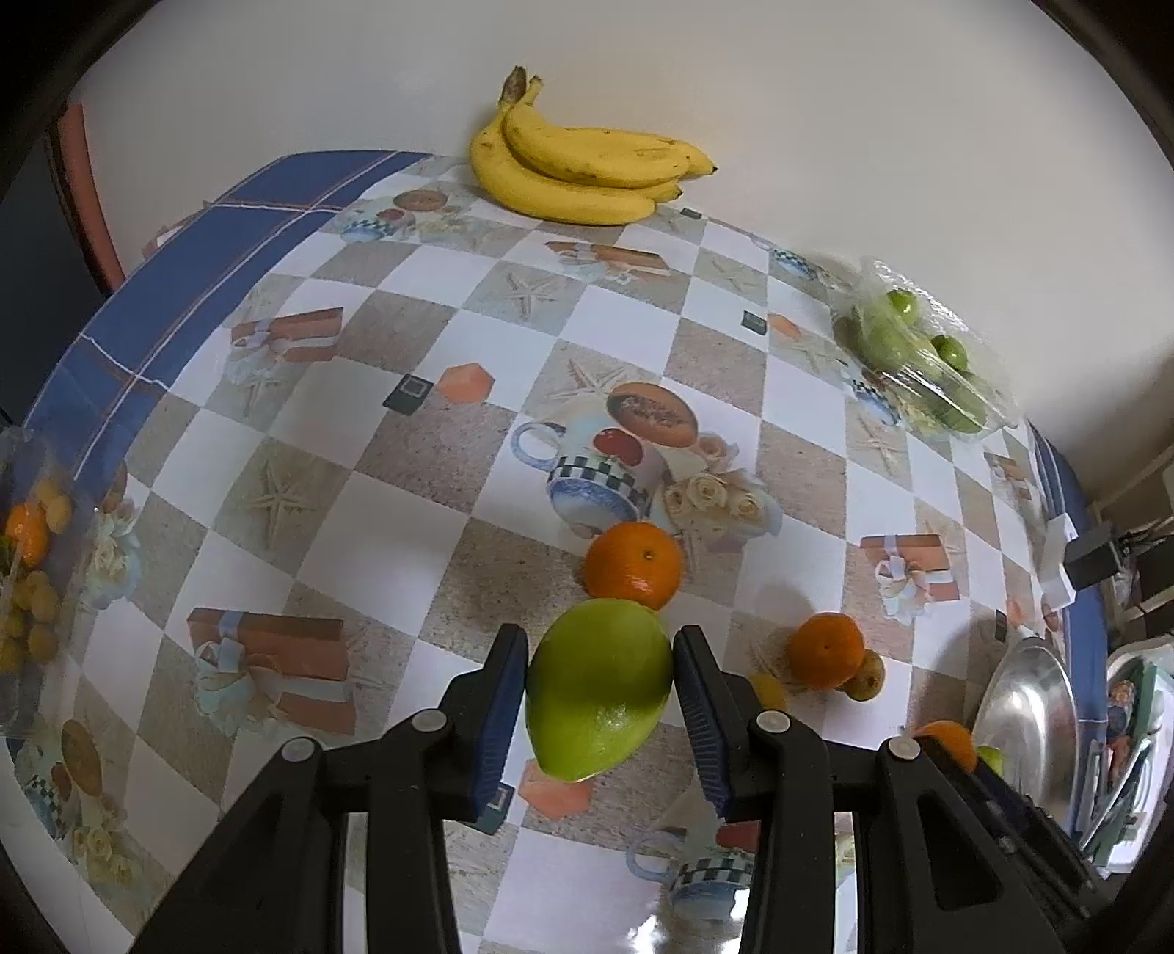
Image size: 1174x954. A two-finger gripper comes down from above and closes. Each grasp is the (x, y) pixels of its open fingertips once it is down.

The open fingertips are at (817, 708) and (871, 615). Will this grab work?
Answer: No

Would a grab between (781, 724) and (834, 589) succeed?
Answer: Yes

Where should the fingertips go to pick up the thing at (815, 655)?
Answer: [[792, 710], [834, 605]]

